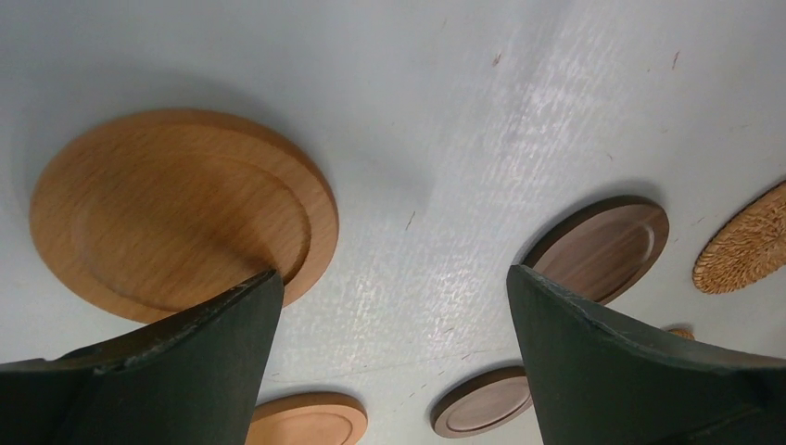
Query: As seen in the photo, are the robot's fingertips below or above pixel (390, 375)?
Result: Above
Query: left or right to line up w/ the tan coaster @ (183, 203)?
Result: Left
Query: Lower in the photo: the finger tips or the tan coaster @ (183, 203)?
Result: The finger tips
